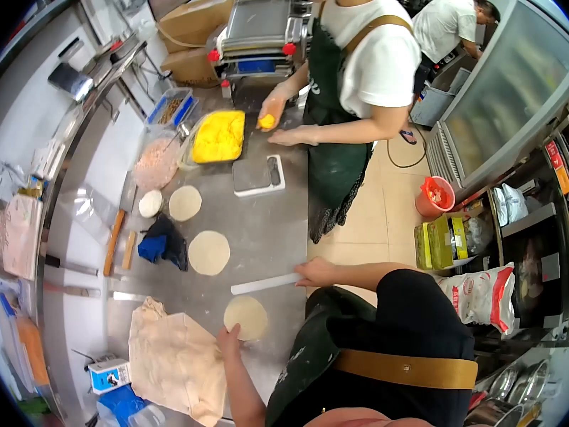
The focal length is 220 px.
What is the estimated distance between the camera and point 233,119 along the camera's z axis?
809 millimetres

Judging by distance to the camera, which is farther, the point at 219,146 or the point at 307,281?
the point at 219,146

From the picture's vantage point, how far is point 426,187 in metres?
1.277

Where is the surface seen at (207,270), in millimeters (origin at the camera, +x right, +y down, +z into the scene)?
(-248, 181, 653)

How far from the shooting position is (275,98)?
0.666m

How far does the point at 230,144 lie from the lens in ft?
2.594

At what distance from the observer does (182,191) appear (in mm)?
738

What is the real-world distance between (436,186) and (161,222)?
174.1cm

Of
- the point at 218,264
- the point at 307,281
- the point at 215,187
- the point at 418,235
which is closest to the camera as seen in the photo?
the point at 307,281

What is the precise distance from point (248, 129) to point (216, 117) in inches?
5.66

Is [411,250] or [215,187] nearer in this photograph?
[215,187]

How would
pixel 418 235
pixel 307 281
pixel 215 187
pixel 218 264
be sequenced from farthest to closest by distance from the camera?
pixel 418 235
pixel 215 187
pixel 218 264
pixel 307 281

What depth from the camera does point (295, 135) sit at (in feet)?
2.001

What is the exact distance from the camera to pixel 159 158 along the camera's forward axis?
0.754 meters

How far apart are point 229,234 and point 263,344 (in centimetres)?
36.1

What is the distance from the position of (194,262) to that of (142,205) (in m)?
0.299

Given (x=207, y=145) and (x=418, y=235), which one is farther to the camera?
(x=418, y=235)

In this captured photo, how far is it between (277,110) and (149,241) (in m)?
0.652

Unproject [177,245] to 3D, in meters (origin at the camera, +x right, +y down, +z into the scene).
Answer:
(-0.368, 0.107, 0.680)

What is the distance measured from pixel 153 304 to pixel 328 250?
112.2cm

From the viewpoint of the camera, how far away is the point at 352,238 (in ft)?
4.743

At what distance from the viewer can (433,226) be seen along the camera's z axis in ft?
4.012

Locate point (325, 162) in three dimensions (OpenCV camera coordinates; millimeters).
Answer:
(134, -168, 702)
